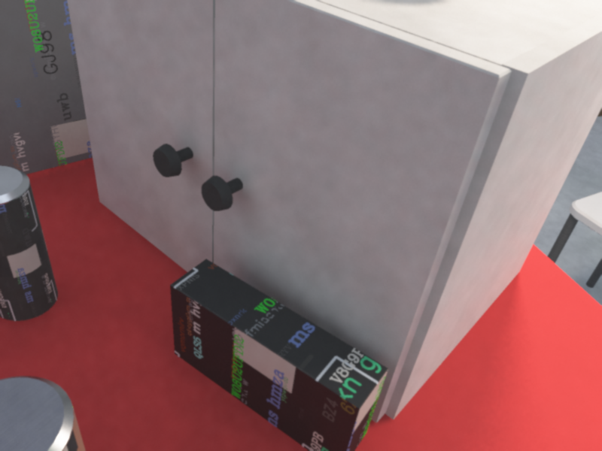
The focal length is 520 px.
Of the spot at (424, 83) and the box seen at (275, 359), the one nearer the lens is the spot at (424, 83).
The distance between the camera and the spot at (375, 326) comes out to 37 centimetres.
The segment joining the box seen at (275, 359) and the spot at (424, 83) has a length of 21 centimetres.
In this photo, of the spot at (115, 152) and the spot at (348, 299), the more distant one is the spot at (115, 152).
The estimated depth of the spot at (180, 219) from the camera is 49 centimetres.
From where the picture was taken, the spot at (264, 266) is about 43 centimetres away.
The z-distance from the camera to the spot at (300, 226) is 38 centimetres.
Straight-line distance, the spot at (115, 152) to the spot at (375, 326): 32 centimetres.
